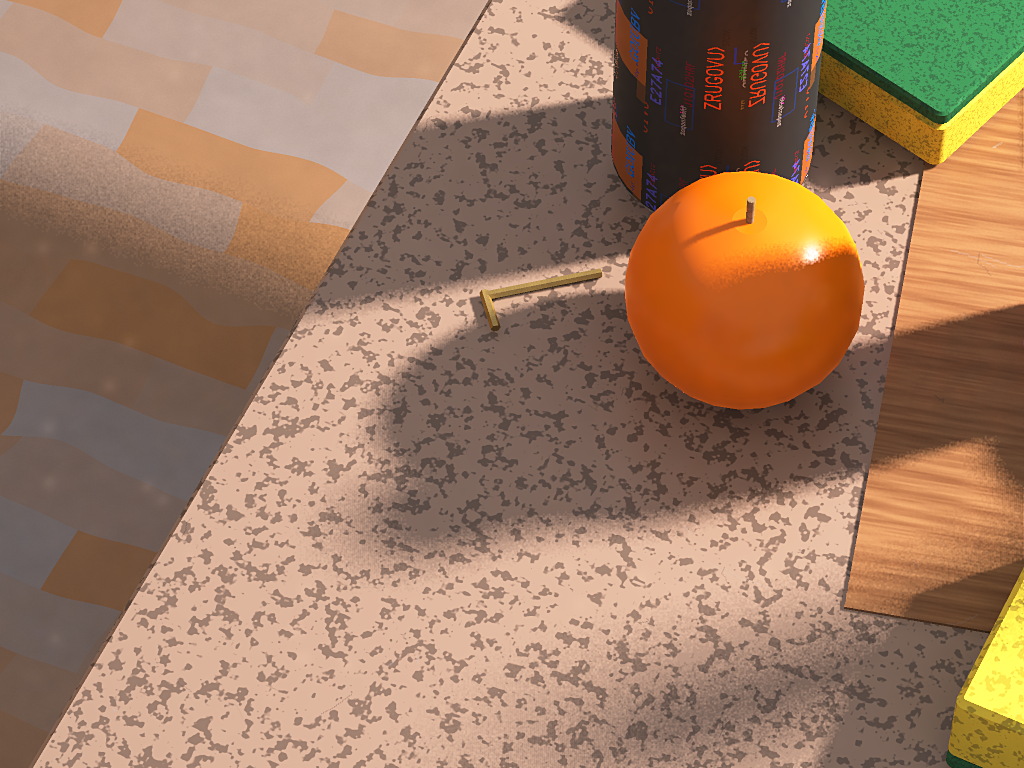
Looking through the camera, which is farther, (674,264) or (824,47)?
(824,47)

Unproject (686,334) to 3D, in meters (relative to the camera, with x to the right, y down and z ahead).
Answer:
(0.053, -0.015, 1.163)

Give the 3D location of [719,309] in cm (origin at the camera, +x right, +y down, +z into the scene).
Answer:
(6.3, -2.2, 115.7)

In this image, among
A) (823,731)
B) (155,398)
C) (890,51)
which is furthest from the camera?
(155,398)

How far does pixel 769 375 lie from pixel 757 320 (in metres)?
0.020

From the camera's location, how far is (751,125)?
120.6 cm

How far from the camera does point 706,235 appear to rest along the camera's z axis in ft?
3.816

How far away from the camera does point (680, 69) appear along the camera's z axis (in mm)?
1187

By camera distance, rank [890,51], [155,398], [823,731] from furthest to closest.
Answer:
[155,398] → [890,51] → [823,731]

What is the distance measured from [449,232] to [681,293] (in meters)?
0.115

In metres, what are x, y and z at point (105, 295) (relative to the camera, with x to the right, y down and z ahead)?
(-0.230, -0.050, 2.169)

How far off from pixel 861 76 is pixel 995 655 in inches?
9.32

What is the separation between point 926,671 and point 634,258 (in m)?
0.155

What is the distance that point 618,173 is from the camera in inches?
49.43

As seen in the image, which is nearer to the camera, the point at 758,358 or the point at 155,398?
the point at 758,358

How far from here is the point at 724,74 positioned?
1.184 metres

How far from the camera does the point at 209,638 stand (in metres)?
1.156

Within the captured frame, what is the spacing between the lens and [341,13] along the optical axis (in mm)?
2297

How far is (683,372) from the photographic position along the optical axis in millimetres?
1174

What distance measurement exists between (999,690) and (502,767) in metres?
0.147

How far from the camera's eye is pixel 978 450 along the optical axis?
1.196 metres

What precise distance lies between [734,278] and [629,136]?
94 mm

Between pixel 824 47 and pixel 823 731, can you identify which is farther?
pixel 824 47
